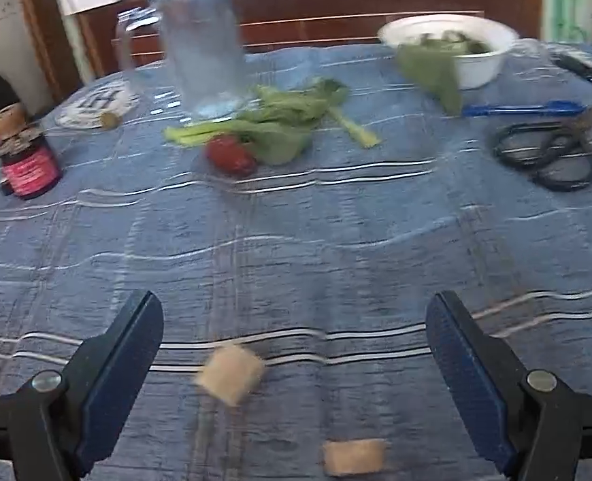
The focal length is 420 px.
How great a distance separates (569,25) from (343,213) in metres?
0.978

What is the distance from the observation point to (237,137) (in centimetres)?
34.7

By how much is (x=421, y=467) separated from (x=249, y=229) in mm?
182

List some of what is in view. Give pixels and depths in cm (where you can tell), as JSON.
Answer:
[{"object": "dark jar", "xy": [27, 163], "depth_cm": 33.5}, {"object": "red fruit", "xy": [229, 154], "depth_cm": 32.3}, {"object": "glass pitcher", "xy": [201, 51]}]

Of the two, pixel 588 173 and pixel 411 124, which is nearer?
pixel 588 173

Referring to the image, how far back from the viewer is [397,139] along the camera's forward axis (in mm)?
338

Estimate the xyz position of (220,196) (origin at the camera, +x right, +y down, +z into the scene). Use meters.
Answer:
(-0.056, -0.032, 0.306)

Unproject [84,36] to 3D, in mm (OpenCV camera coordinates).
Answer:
(-651, -599, 1045)

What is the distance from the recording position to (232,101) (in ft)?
1.255

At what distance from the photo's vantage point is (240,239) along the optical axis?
0.270 meters

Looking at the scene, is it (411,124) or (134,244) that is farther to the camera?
(411,124)

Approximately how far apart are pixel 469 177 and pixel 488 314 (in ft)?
0.389

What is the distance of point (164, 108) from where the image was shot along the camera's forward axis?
1.493 ft

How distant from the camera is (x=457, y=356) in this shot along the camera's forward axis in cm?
9.2

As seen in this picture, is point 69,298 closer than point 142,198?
Yes

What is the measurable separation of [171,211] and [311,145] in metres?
0.131

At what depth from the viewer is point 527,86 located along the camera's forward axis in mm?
377

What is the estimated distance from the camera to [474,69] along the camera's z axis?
36.0cm
